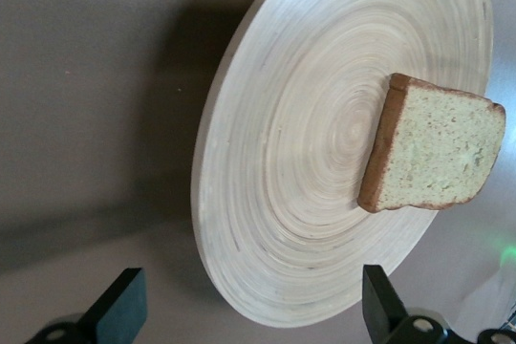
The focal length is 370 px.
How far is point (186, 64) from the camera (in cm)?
19.9
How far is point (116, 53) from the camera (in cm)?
17.4
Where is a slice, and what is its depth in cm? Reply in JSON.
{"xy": [439, 149], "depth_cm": 32.3}
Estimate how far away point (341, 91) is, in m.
0.266
